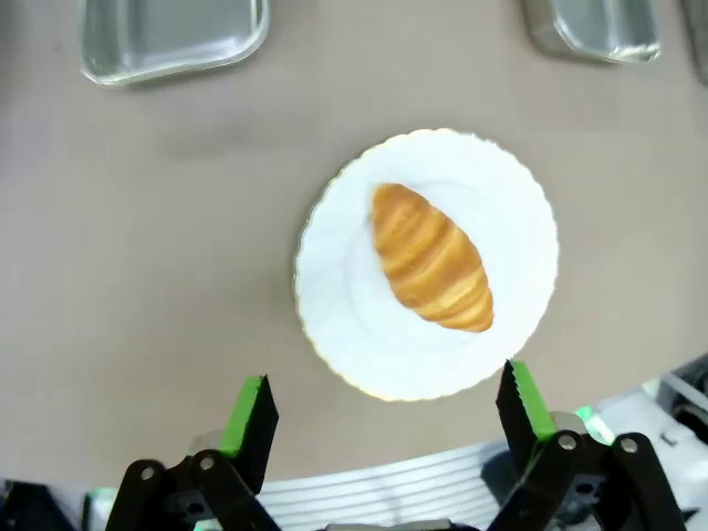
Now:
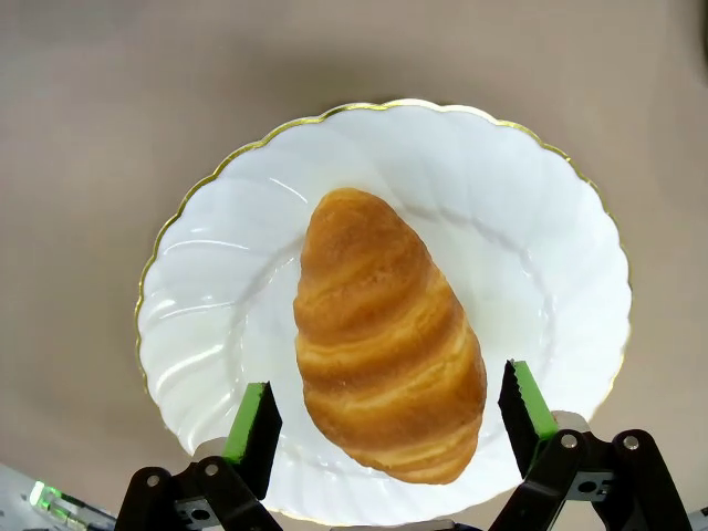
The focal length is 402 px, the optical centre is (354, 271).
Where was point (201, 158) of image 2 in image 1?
[305, 195]
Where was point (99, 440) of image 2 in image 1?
hidden
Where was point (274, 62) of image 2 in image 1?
[326, 139]
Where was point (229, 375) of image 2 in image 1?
[349, 306]
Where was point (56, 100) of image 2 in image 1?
[207, 188]
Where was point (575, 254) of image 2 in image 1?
[497, 177]
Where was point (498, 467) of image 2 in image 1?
[518, 318]
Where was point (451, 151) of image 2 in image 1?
[419, 152]
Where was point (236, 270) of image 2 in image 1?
[340, 242]
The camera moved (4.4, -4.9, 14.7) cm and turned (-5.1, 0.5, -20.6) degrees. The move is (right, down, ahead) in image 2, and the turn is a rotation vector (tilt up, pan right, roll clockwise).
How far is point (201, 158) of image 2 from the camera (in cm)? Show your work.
Same point in image 1: (305, 195)
Lens distortion: too large to triangulate
Depth by eye ≈ 13.6 cm
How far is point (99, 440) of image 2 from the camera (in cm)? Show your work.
Same point in image 1: hidden, so can't triangulate
Depth by eye ≈ 19.9 cm
